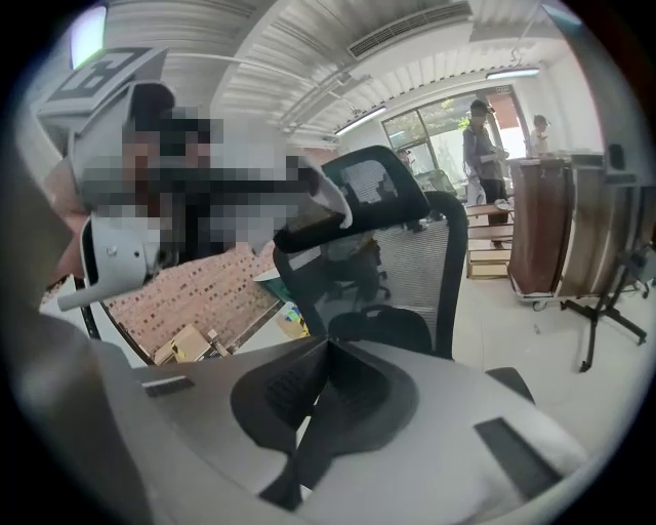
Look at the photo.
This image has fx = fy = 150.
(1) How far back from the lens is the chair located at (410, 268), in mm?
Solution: Roughly 306 millimeters.
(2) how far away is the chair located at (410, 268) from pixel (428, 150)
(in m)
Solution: I get 3.839 meters.
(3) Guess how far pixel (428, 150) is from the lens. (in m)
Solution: About 2.579 meters from the camera.
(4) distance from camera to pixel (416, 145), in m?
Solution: Maybe 2.653 meters.
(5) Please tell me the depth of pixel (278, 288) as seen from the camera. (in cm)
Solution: It's about 170.6 centimeters away.
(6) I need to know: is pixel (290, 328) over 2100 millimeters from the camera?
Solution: no
